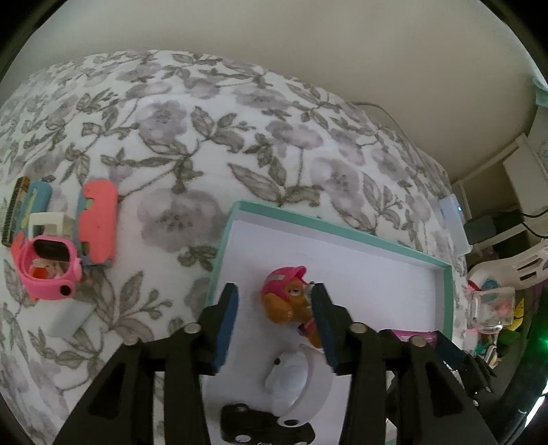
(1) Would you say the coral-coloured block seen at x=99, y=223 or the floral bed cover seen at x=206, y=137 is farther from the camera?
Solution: the floral bed cover
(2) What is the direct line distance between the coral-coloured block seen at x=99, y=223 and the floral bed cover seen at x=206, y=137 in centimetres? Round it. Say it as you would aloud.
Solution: thirteen centimetres
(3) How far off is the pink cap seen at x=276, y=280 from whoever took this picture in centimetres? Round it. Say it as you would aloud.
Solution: thirteen centimetres
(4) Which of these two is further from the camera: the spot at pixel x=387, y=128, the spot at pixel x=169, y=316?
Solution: the spot at pixel x=387, y=128
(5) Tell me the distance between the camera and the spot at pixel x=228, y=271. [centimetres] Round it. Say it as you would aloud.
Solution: fifteen centimetres
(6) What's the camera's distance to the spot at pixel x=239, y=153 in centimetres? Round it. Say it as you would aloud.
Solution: nineteen centimetres
